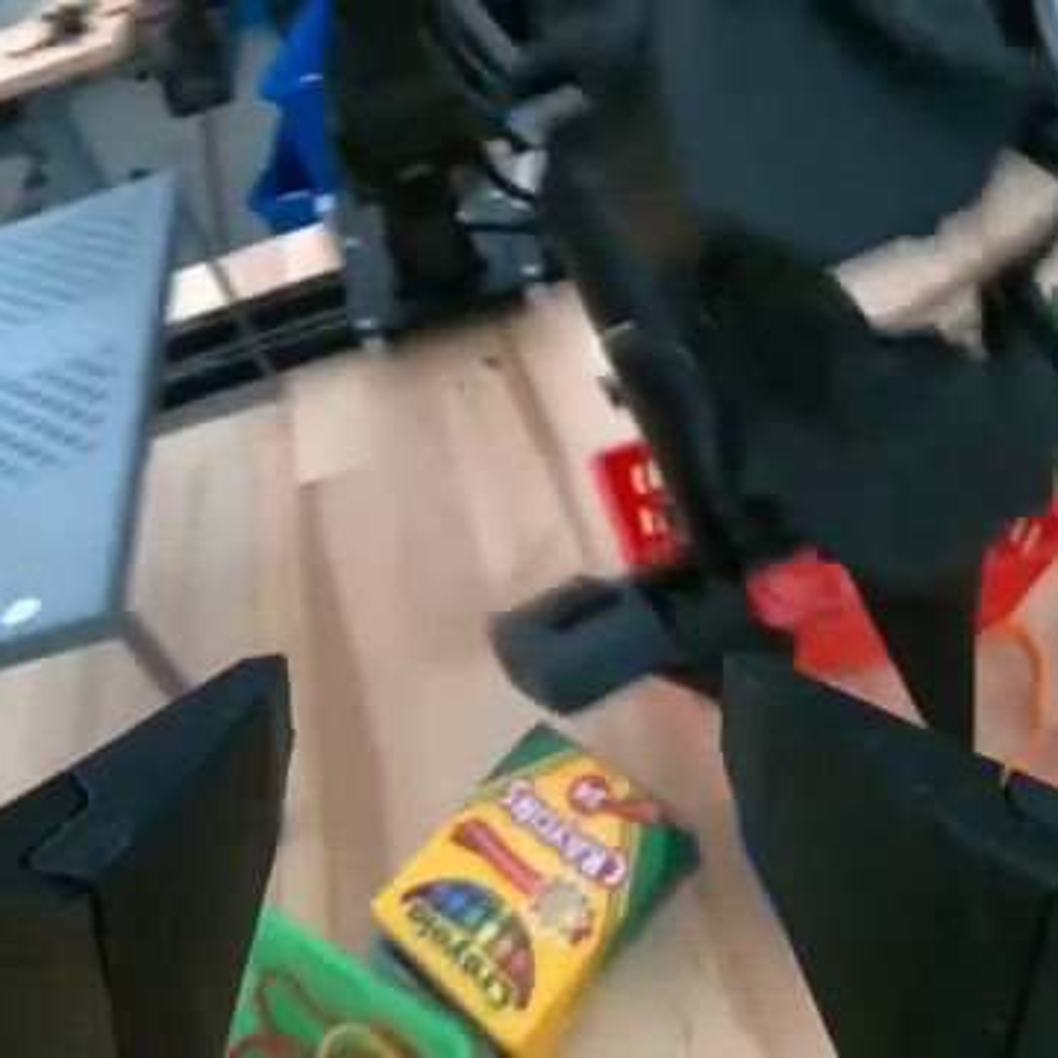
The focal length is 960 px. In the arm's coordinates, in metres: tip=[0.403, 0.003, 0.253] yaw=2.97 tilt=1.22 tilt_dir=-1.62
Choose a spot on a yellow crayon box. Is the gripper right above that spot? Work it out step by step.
Yellow crayon box: pixel (539, 880)
Where the gripper would land: below the picture
Gap right in the picture: about -0.044 m
Gap up in the picture: about 0.098 m
Picture right, in the arm's axes = (cos(yaw), sin(yaw)) = (cos(2.97), sin(2.97)) = (-0.985, 0.171)
Picture up, in the arm's axes = (-sin(yaw), cos(yaw)) = (-0.171, -0.985)
Move = gap right * picture right + gap up * picture up = -0.044 * (-0.985, 0.171) + 0.098 * (-0.171, -0.985) = (0.027, -0.104) m
Target = tip + move = (0.403, 0.003) + (0.027, -0.104) = (0.430, -0.101) m
Length of the move = sqrt(0.027^2 + (-0.104)^2) = 0.107 m
Lined up (within 0.02 m)? 0.107 >= 0.02, so no
